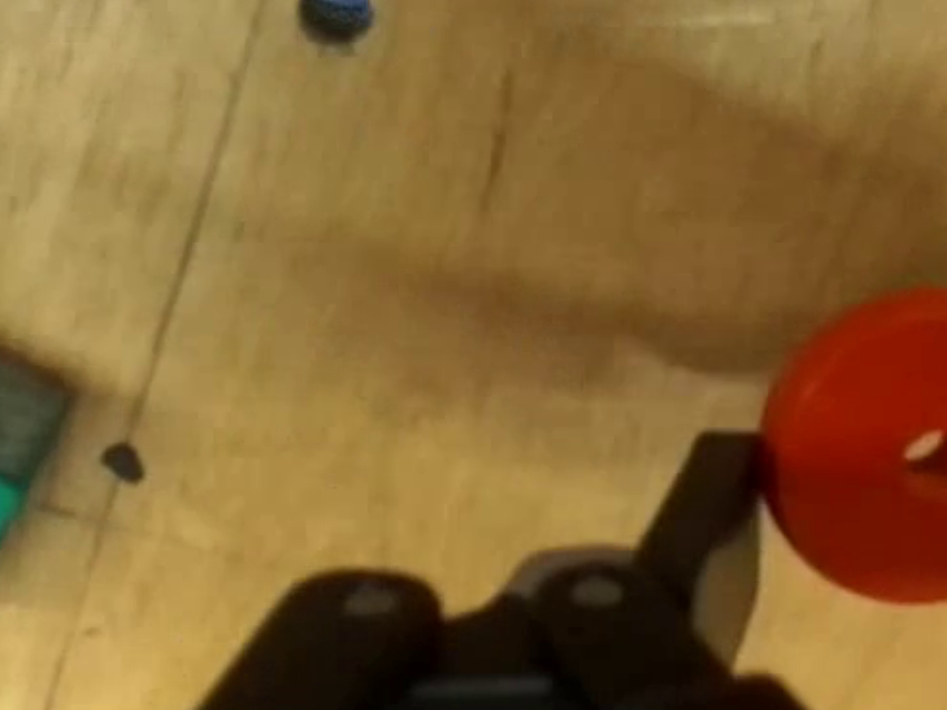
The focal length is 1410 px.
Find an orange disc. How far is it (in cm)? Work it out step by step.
Pixel: (922, 408)
Endpoints: (913, 290), (935, 601)
Size in pixels = √((935 - 913)² + (601 - 290)²) = 312 px
True size ≈ 3.5 cm
Distance = focal length · true size / size in pixels = 1410 · 3.5 / 312 = 15.8 cm
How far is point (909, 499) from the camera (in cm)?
15.6
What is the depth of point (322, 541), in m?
0.21
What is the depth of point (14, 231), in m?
0.18
